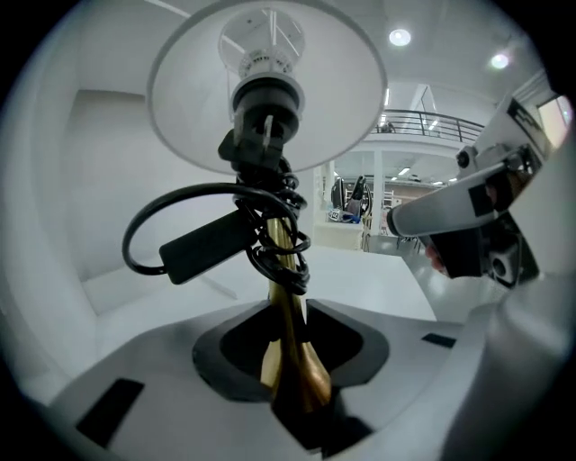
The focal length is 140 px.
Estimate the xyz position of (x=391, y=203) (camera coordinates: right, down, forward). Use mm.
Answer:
(3300, -910, 3666)

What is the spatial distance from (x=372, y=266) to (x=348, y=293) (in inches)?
7.28

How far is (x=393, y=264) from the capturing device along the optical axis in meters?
0.407

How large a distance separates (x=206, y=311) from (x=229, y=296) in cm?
6.1

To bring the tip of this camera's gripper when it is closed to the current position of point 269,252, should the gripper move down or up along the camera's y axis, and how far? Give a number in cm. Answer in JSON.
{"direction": "up", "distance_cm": 3.8}

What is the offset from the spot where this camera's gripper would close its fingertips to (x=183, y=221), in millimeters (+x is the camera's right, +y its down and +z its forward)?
(-317, -85, 236)

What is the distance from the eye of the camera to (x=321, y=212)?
1259mm

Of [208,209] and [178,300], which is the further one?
[208,209]

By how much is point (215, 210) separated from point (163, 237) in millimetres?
193

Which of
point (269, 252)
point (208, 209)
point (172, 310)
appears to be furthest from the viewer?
point (208, 209)

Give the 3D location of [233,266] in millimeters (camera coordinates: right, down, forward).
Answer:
(-175, 113, 419)

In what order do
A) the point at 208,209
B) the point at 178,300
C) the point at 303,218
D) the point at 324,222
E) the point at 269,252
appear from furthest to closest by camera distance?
the point at 324,222 > the point at 303,218 > the point at 208,209 > the point at 178,300 > the point at 269,252

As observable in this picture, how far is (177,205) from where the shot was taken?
0.325 metres

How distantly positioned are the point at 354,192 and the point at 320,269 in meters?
1.073

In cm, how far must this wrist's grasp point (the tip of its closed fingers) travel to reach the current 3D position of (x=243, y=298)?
22.6

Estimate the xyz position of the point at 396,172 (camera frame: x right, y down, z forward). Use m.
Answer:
(3.288, -1.786, 3.256)

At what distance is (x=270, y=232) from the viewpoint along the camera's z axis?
0.330 feet

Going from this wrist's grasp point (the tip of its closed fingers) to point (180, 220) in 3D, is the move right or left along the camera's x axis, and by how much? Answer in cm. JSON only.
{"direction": "left", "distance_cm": 32.0}

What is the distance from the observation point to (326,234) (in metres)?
1.169

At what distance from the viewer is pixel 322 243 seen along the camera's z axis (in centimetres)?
120.4

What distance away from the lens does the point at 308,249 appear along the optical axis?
0.578m

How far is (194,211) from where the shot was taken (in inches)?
14.78

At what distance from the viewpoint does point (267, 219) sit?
101 millimetres

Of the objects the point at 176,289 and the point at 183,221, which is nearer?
the point at 176,289

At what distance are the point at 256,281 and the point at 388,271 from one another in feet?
1.331

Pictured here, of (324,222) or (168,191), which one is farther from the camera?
(324,222)

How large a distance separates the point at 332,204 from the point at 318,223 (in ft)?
1.132
